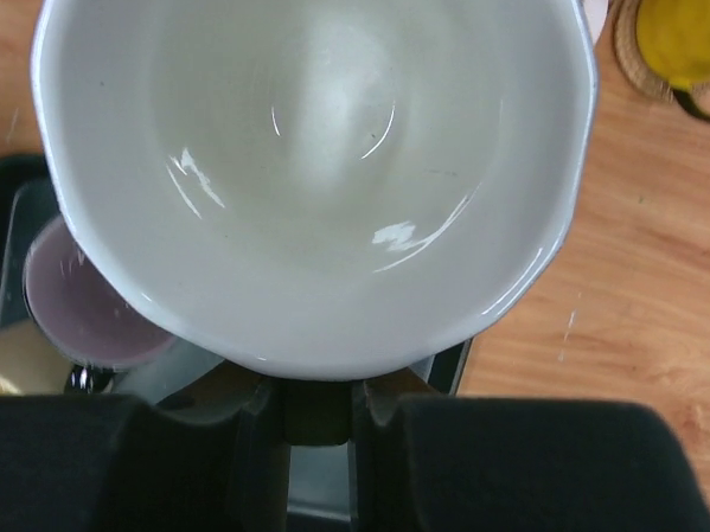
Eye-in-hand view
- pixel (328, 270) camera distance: 9.7 cm
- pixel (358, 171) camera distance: 11.2 cm
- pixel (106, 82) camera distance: 7.4 cm
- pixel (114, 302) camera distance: 26.9 cm
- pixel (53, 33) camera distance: 6.4 cm
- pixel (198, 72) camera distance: 9.2 cm
